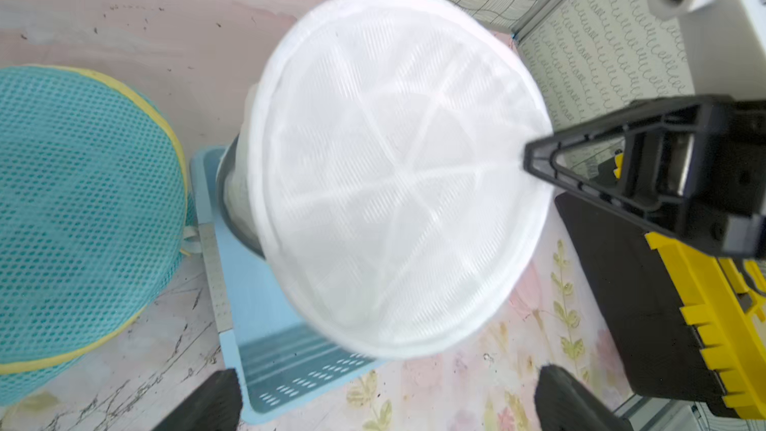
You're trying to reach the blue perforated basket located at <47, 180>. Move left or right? left
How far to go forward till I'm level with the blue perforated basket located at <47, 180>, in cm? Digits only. 13.4
